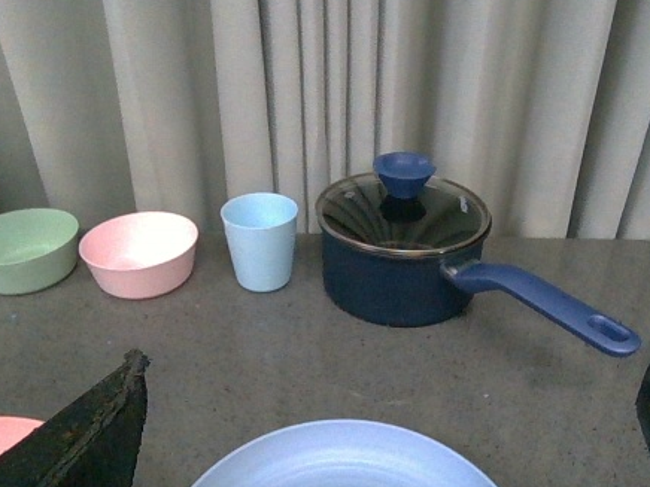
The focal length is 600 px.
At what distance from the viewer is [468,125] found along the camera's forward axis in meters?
0.657

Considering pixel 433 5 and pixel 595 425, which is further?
pixel 433 5

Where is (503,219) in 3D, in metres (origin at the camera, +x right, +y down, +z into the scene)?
(0.226, -0.030, 0.748)

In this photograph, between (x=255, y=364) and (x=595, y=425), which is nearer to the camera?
(x=595, y=425)

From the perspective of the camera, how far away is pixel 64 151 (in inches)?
26.16

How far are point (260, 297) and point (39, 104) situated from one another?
310 millimetres

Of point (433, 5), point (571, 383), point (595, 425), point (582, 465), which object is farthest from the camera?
point (433, 5)

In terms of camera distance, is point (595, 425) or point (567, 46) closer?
point (595, 425)

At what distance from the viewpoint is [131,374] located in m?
0.094

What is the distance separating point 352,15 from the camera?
1.909 feet

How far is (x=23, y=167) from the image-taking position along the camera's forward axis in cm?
70.6

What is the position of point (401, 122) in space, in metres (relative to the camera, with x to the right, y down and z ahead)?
(0.085, -0.133, 0.655)

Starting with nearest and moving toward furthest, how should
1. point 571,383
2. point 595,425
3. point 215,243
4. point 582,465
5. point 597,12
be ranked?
1. point 582,465
2. point 595,425
3. point 571,383
4. point 597,12
5. point 215,243

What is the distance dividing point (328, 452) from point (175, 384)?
0.494 ft

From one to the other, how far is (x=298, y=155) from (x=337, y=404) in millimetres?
289

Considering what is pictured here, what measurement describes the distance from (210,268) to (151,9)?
0.878 feet

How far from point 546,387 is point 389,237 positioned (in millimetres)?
187

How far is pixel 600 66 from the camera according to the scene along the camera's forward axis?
1.968ft

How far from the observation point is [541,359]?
20.38 inches

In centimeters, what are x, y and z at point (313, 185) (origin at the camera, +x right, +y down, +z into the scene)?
(-1.2, -6.5, 67.2)

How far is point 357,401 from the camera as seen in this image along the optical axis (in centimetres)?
47.6

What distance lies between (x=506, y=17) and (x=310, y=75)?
0.210 meters

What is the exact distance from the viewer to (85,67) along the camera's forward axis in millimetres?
645
